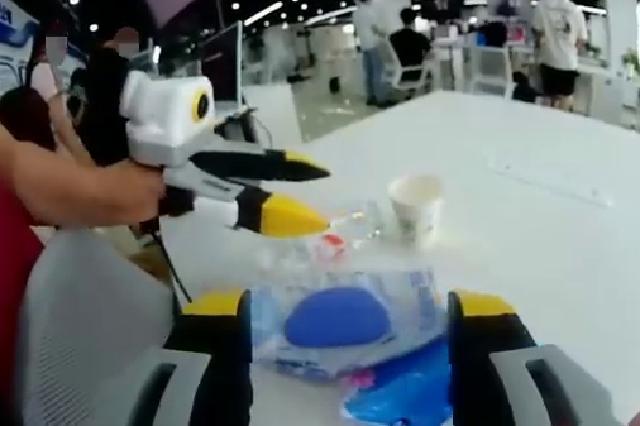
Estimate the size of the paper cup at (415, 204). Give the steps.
Physical span ≈ 9.2 cm
Edge pixels: (415, 176), (415, 245)
Apparent span = 245 - 176 = 69 px
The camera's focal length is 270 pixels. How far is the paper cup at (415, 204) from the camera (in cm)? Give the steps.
Depth = focal length × physical span / apparent span = 270 × 9.2 / 69 = 36.0 cm
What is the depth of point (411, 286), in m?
0.26
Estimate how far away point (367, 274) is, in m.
0.30
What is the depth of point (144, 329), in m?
0.21
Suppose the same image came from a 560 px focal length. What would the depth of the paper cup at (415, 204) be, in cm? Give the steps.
Depth = focal length × physical span / apparent span = 560 × 9.2 / 69 = 74.7 cm
